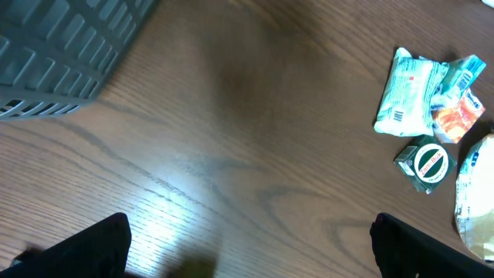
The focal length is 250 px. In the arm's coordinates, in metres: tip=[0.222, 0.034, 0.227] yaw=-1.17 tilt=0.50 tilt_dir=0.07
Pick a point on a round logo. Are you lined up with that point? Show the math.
Round logo: at (431, 157)
Spot straight below the gripper: (216, 166)
Gap right in the image ~ 0.301 m
Gap up in the image ~ 0.014 m
Image right, in the arm's axes = (cos(yaw), sin(yaw)) = (cos(-1.17), sin(-1.17)) = (0.390, -0.921)
Image up, in the arm's axes = (-sin(yaw), cos(yaw)) = (0.921, 0.390)
Move = gap right * image right + gap up * image up = 0.301 * (0.390, -0.921) + 0.014 * (0.921, 0.390) = (0.130, -0.272) m
New position = tip + move = (0.222, 0.034) + (0.130, -0.272) = (0.352, -0.238) m
Distance to move = sqrt(0.130**2 + (-0.272)**2) = 0.301 m
Lined up (within 0.02 m)? 0.301 >= 0.02, so no
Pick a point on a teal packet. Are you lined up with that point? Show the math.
Teal packet: at (467, 68)
Spot straight below the gripper: (216, 166)
Gap right in the image ~ 0.327 m
Gap up in the image ~ 0.135 m
Image right, in the arm's axes = (cos(yaw), sin(yaw)) = (cos(-1.17), sin(-1.17)) = (0.390, -0.921)
Image up, in the arm's axes = (-sin(yaw), cos(yaw)) = (0.921, 0.390)
Move = gap right * image right + gap up * image up = 0.327 * (0.390, -0.921) + 0.135 * (0.921, 0.390) = (0.252, -0.249) m
New position = tip + move = (0.222, 0.034) + (0.252, -0.249) = (0.474, -0.215) m
Distance to move = sqrt(0.252**2 + (-0.249)**2) = 0.354 m
Lined up (within 0.02 m)? 0.354 >= 0.02, so no
